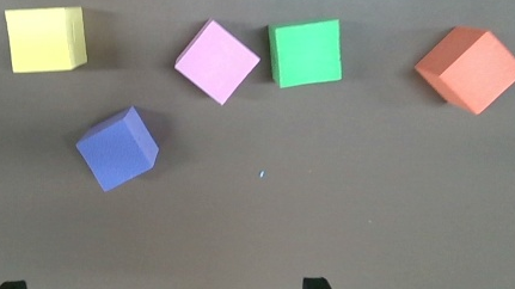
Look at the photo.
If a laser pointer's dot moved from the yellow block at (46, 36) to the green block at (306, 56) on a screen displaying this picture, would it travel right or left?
right
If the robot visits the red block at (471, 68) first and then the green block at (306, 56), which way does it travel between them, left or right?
left
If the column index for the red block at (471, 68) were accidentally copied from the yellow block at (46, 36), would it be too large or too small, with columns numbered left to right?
too small
